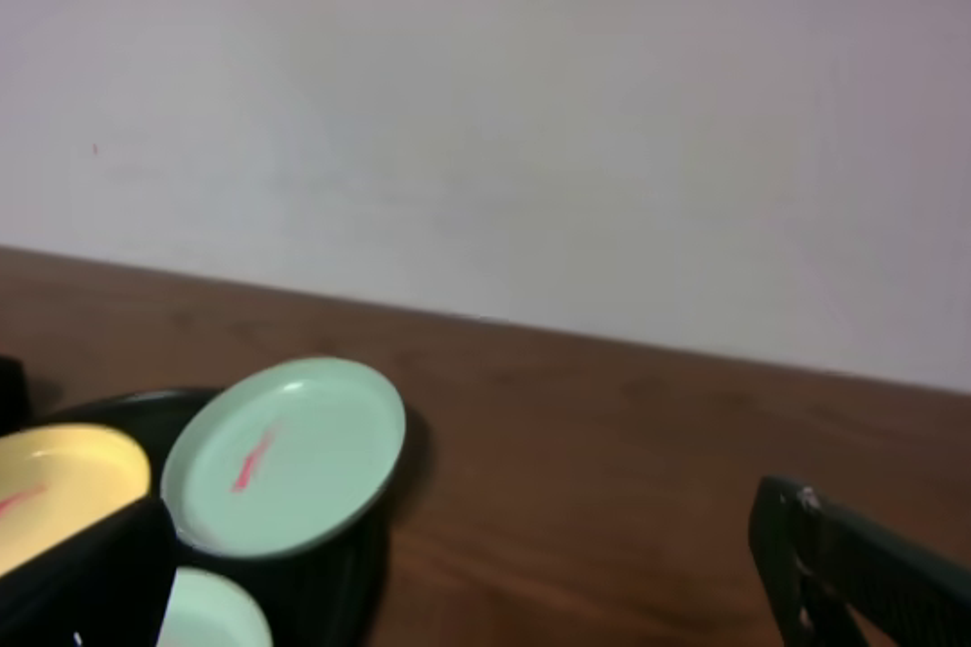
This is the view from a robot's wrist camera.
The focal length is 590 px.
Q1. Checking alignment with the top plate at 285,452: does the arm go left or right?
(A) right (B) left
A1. B

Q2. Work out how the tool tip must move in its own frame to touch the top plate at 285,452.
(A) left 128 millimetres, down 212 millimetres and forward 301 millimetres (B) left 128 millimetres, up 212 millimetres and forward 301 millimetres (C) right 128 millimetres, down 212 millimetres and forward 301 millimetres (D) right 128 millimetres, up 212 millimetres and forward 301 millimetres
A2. A

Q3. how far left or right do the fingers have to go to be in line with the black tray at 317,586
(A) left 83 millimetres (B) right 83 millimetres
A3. A

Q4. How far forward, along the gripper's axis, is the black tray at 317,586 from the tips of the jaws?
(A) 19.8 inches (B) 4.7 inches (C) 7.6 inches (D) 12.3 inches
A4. C

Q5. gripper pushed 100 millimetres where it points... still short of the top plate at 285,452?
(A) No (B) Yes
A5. B

